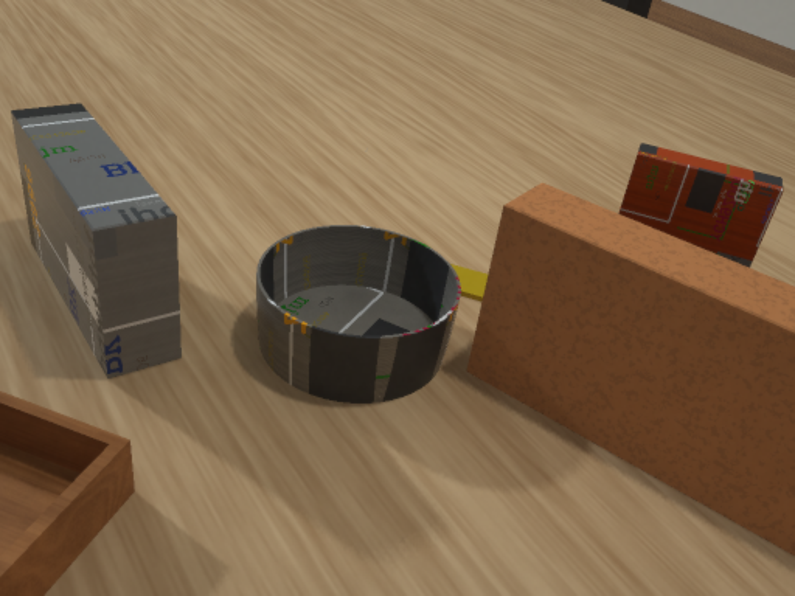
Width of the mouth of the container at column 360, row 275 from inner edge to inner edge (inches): 4.0
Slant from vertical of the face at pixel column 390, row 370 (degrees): 3
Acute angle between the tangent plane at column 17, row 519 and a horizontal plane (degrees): 0
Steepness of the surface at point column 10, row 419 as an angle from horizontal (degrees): 90
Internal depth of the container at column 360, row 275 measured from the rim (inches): 1.5
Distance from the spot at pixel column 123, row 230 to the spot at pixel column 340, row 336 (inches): 4.2
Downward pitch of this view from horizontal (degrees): 34
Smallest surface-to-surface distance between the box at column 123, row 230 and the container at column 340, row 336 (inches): 1.5
